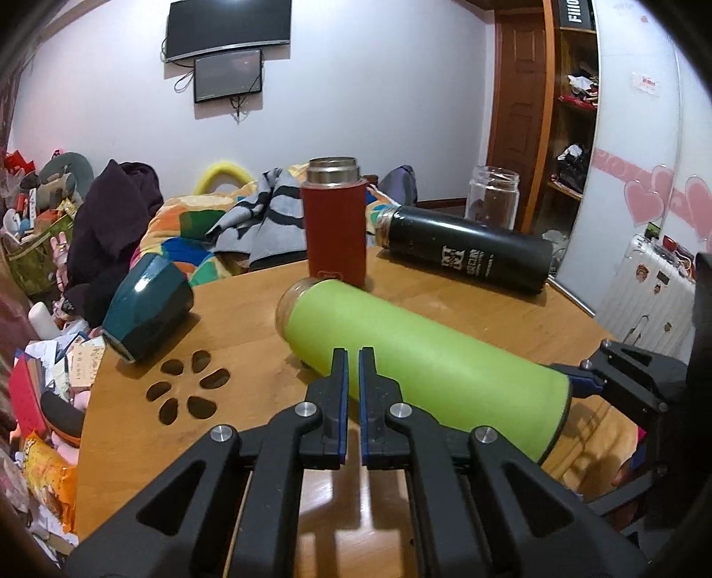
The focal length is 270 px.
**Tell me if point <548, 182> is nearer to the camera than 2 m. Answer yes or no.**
yes

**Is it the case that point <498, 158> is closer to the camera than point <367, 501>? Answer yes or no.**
no

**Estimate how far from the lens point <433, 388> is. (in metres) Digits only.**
0.11

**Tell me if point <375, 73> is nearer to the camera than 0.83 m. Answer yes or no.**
no

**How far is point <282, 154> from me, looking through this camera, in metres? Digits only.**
1.53

